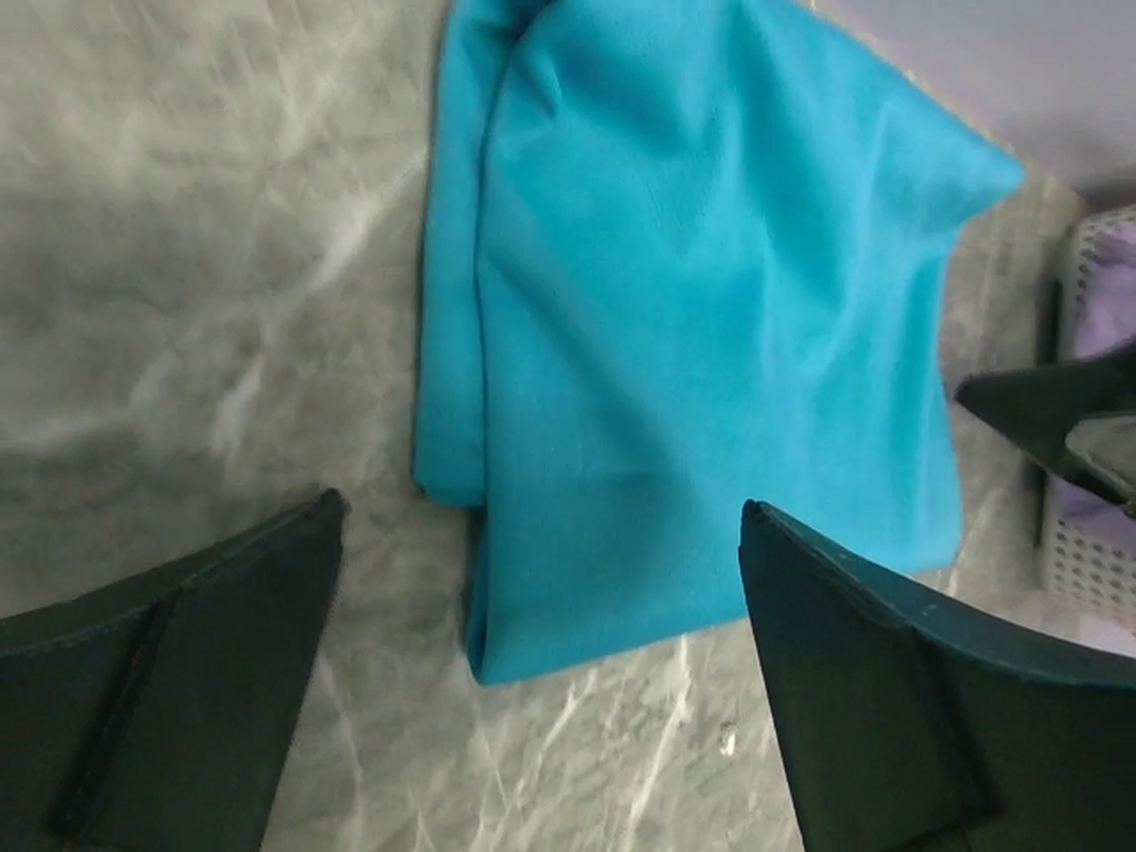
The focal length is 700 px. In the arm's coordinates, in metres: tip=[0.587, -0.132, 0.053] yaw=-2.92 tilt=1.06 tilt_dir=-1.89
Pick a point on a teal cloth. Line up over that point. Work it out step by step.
Teal cloth: pixel (700, 208)
Going straight down, the gripper lands at: (497, 505)
Error right in the image: about 0.064 m
Error up in the image: about 0.079 m
Image right, in the arm's axes = (cos(yaw), sin(yaw)) = (cos(-2.92), sin(-2.92)) = (-0.976, -0.220)
Image up, in the arm's axes = (-sin(yaw), cos(yaw)) = (0.220, -0.976)
Move = error right * image right + error up * image up = 0.064 * (-0.976, -0.220) + 0.079 * (0.220, -0.976) = (-0.045, -0.091) m
Goal = tip + move = (0.587, -0.132) + (-0.045, -0.091) = (0.542, -0.223) m
Distance to move = sqrt((-0.045)^2 + (-0.091)^2) = 0.102 m
Lined up already (within 0.02 m)? 0.102 >= 0.02, so no
